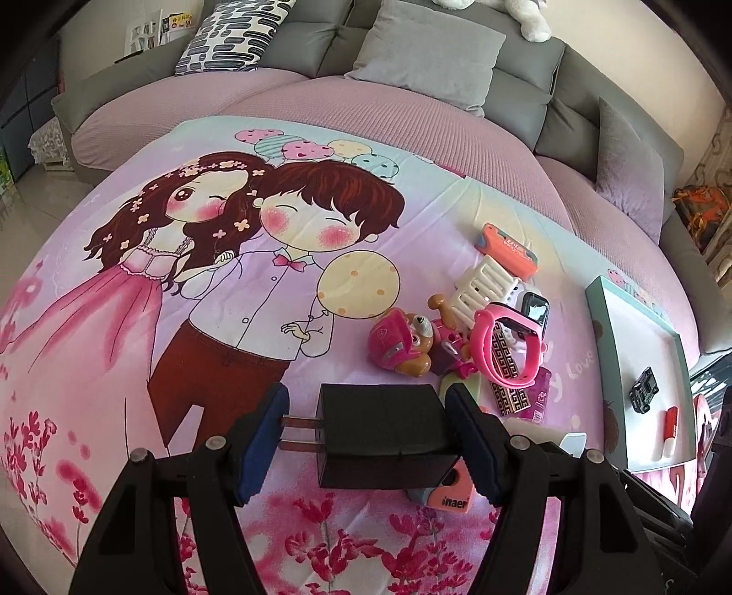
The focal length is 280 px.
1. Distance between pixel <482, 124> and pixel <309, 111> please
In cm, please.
44.5 centimeters
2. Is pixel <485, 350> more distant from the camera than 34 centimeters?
no
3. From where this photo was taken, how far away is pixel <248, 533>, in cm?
10.8 centimeters
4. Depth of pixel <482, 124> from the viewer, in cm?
55.0 centimeters
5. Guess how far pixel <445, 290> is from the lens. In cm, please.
22.4 centimeters
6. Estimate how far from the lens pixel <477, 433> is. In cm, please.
8.2 centimeters
